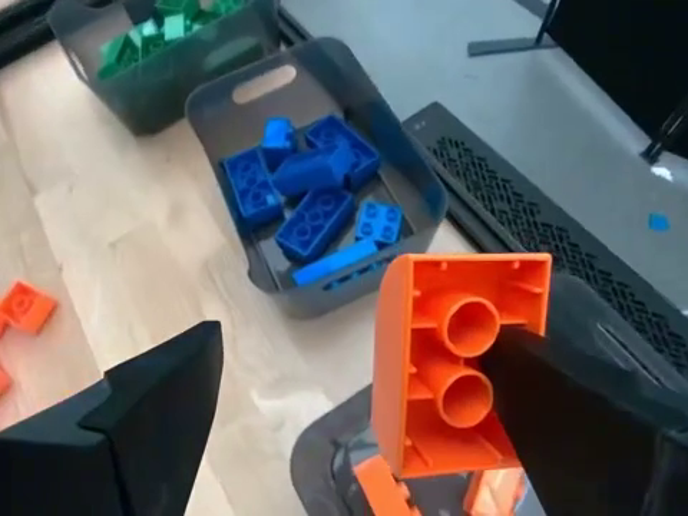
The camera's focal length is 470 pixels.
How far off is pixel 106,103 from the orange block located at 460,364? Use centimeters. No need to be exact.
42 cm

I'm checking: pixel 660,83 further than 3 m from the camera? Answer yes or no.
no

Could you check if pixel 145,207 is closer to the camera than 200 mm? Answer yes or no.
no

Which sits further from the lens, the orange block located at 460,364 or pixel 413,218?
pixel 413,218

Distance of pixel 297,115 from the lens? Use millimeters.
423 mm

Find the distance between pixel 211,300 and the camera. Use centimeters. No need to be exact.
37 cm

